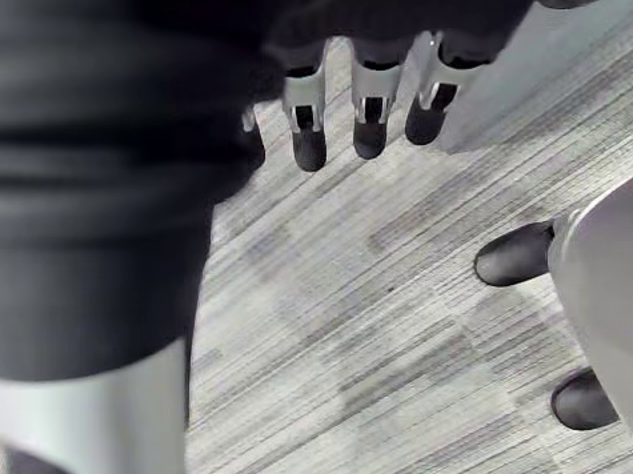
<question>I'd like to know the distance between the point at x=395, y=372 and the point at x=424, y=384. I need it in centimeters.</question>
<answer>About 4.5 centimeters</answer>
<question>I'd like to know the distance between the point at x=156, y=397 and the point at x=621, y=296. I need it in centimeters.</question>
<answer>About 19.3 centimeters</answer>
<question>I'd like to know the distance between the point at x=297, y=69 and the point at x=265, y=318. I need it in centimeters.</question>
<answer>About 60.1 centimeters</answer>
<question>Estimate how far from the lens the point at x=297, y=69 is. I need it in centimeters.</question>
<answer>About 12.9 centimeters</answer>
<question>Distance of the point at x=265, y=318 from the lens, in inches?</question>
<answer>About 27.2 inches</answer>
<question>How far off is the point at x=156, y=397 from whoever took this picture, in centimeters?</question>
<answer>About 6.4 centimeters</answer>
